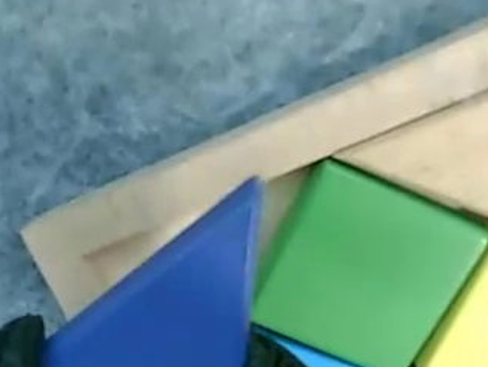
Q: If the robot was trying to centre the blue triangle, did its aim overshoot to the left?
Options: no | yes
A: no
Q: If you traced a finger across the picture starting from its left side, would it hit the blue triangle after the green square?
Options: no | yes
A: no
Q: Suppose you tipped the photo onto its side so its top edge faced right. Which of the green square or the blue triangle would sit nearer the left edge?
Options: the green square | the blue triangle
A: the blue triangle
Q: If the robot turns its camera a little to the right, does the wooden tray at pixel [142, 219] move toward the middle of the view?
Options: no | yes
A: no
